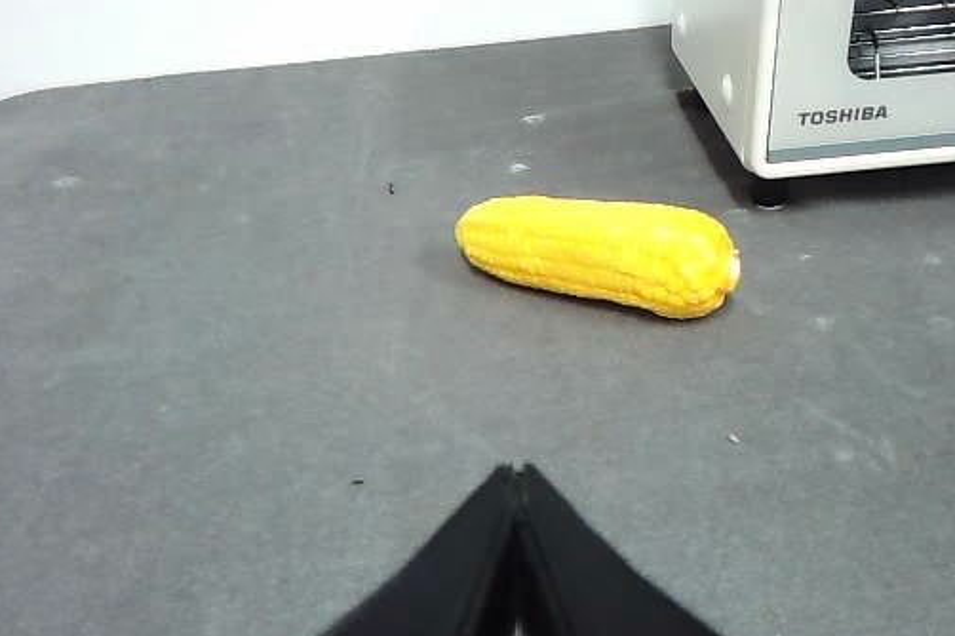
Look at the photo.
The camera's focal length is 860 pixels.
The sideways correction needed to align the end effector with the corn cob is 5.8 cm to the right.
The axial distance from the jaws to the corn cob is 22.5 cm.
